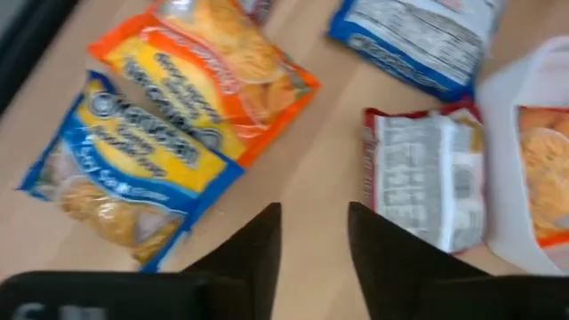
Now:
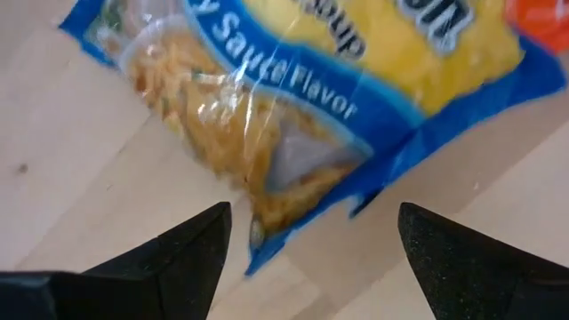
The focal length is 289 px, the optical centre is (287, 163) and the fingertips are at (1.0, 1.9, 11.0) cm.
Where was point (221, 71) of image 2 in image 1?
[105, 195]
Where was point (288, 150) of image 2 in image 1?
[142, 223]
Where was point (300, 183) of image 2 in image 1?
[153, 236]
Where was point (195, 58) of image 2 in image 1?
[92, 192]
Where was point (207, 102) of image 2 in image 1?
[100, 211]
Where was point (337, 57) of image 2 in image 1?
[156, 179]
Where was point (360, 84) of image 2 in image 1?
[170, 188]
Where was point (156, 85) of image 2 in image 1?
[76, 207]
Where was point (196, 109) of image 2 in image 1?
[97, 215]
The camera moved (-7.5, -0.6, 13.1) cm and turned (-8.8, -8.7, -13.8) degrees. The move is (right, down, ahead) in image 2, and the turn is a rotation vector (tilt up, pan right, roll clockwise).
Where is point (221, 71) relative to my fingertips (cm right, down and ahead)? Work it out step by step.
In image 1: (105, 195)
Lens distortion: small
Without the rotation = (105, 195) rotated by (8.8, 8.7, 13.8) degrees = (163, 114)
Shift in x = 163 - 221 = -58 px
Pixels from centre = 163 - 287 = -124 px
Depth = (focal length × move right - pixels from centre × move ahead) / shift = (289 × (-7.5) - (-124) × 13.1) / (-58) = (-2167.5 - (-1624.4)) / (-58) = -543.1 / (-58) = 9.4 cm
Right of the camera = (x - centre x) × depth / focal length = (221 - 287) × 9.4 / 289 = -2.1 cm
Down from the camera = (y - centre y) × depth / focal length = (71 - 163) × 9.4 / 289 = -3.0 cm
From the fingertips = (right, down, depth) - fingertips = (-2.1, -3.0, 9.4) - (1.0, 1.9, 11.0) = (-3.1, -4.9, -1.6) cm
If I closed now, would that point be between the fingertips? no
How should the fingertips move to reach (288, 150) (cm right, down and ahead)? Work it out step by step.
In image 1: (142, 223)
Lens distortion: small
Without the rotation = (142, 223) rotated by (8.8, 8.7, 13.8) degrees = (190, 147)
Shift in x = 190 - 288 = -98 px
Pixels from centre = 190 - 287 = -97 px
Depth = (focal length × move right - pixels from centre × move ahead) / shift = (289 × (-7.5) - (-97) × 13.1) / (-98) = (-2167.5 - (-1270.7)) / (-98) = -896.8 / (-98) = 9.2 cm
Right of the camera = (x - centre x) × depth / focal length = (288 - 287) × 9.2 / 289 = 0.0 cm
Down from the camera = (y - centre y) × depth / focal length = (150 - 163) × 9.2 / 289 = -0.4 cm
From the fingertips = (right, down, depth) - fingertips = (0.0, -0.4, 9.2) - (1.0, 1.9, 11.0) = (-1.0, -2.3, -1.8) cm
If I closed now, would that point be between the fingertips? no
